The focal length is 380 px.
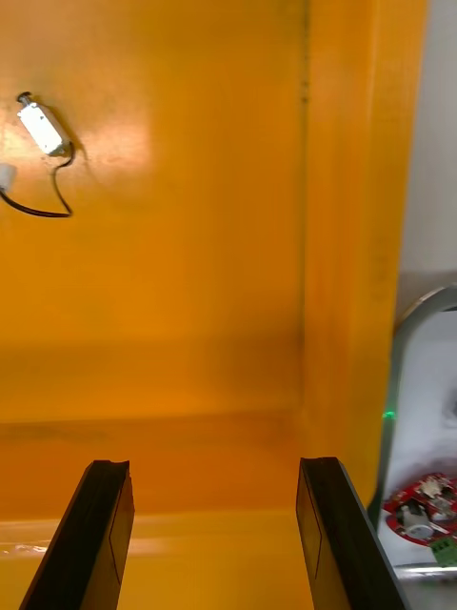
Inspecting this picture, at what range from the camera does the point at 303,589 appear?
0.297 m

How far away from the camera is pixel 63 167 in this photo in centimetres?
18.0

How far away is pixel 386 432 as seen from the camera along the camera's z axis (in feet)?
0.769

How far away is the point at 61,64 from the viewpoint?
16.4cm

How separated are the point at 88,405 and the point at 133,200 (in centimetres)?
13.0

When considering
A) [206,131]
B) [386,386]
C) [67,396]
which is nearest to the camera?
[386,386]

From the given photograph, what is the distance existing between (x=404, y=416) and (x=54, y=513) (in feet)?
0.671

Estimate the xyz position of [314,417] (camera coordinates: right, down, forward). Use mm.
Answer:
(51, 66, 201)

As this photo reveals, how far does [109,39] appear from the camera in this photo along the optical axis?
16.1 centimetres

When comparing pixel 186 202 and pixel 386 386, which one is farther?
pixel 186 202

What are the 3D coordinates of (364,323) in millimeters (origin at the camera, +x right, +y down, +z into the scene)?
(53, 10, 138)

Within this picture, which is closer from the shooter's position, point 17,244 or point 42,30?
point 42,30

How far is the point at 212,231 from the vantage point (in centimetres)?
19.2

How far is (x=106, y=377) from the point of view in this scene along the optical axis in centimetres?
22.4

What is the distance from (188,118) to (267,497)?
184 millimetres

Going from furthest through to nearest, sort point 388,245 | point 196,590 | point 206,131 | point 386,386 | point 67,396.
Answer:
point 196,590 → point 67,396 → point 206,131 → point 386,386 → point 388,245

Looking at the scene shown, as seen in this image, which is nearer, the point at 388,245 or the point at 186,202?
the point at 388,245

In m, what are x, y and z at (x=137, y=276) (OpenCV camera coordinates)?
(-0.044, -0.010, 0.201)

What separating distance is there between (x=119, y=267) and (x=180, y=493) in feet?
0.392

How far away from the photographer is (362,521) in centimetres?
7.8

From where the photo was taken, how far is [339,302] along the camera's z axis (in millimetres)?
149

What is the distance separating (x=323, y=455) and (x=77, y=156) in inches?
7.41

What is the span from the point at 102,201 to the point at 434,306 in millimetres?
169
